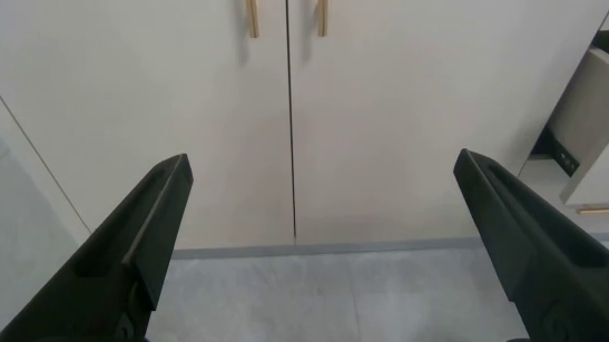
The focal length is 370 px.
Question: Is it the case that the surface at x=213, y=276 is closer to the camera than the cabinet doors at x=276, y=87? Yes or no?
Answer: No.

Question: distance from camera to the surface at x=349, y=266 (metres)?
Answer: Close to 0.803 m.

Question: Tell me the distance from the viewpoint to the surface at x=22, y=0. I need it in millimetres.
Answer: Approximately 390 mm.

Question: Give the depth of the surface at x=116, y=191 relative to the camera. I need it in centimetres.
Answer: I'd say 58.8 cm.

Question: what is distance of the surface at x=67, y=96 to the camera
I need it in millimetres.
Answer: Depth: 470 mm.

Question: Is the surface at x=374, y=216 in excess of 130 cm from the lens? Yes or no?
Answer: No.

